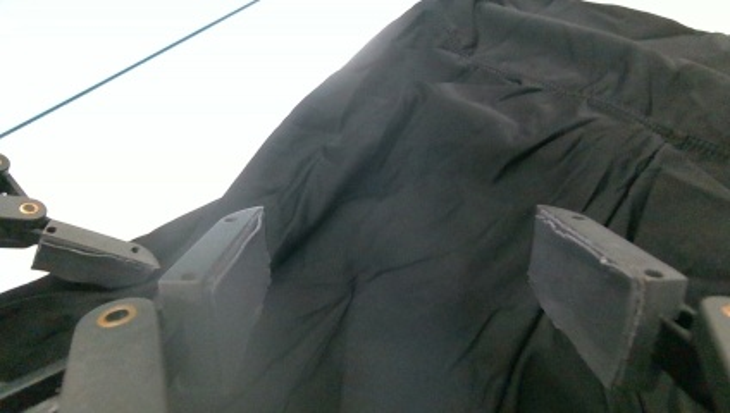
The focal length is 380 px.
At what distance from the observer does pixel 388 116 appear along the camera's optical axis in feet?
0.631

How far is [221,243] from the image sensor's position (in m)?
0.075

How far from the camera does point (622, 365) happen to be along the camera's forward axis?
0.068 meters

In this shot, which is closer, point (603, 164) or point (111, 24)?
point (603, 164)

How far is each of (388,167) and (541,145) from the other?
0.233 feet

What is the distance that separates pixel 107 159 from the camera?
214 millimetres

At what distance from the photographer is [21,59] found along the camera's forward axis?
28.6cm

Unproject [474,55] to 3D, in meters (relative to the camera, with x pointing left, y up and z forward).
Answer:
(-0.064, 0.087, 0.216)

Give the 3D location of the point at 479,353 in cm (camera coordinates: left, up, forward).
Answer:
(-3.8, -4.9, 12.4)

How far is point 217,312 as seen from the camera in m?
0.062

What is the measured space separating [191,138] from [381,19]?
0.512 feet

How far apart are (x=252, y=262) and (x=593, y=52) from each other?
7.96 inches

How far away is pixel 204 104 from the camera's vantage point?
234mm

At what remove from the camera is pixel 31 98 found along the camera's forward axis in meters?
0.255

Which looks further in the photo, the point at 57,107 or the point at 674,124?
the point at 57,107

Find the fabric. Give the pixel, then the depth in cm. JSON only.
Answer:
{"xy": [482, 129], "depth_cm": 18.1}

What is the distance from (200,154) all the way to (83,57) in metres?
0.164
